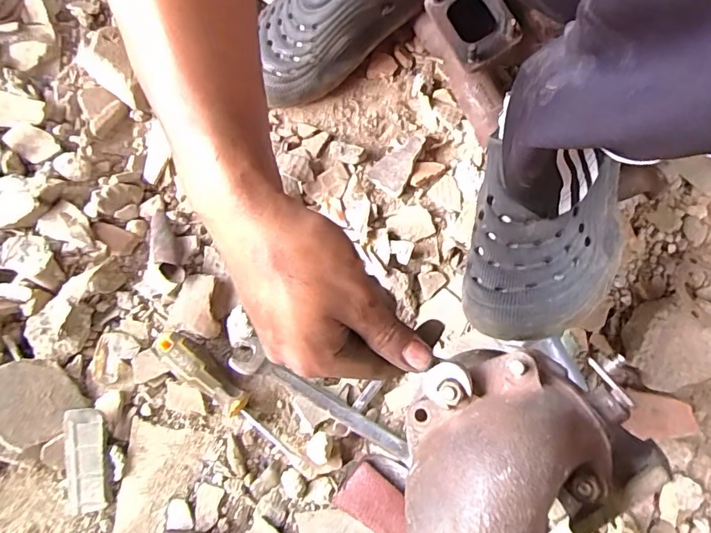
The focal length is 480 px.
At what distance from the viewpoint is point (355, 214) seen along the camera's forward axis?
497 mm

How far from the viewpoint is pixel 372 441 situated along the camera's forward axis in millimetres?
426

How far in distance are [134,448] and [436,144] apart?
0.420 m

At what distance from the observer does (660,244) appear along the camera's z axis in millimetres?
485

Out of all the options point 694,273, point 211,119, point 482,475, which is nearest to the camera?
point 482,475

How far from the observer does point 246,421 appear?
0.438 metres

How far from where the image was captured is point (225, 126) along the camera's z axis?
0.773ft

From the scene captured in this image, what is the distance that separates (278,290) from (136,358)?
0.931ft

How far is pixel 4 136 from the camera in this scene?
505mm

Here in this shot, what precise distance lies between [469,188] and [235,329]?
26.8 centimetres

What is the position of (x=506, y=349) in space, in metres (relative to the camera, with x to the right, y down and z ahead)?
(0.125, 0.069, 0.395)

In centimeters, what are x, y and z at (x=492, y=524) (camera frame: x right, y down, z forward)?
(5.6, 10.6, 19.5)

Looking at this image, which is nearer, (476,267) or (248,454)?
(476,267)

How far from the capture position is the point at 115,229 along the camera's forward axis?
19.52 inches

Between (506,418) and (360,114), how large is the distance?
1.331ft

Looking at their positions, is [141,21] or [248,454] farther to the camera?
[248,454]

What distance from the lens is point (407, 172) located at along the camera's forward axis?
50.3 centimetres

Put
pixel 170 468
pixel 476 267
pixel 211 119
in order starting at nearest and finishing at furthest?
pixel 211 119 → pixel 476 267 → pixel 170 468

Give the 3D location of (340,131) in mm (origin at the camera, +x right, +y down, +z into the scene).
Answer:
(-16, -150, 533)

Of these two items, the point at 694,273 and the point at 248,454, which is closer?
the point at 248,454

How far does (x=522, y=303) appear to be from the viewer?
0.356 m

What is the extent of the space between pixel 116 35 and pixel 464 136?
0.389m

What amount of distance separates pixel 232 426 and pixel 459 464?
277 millimetres
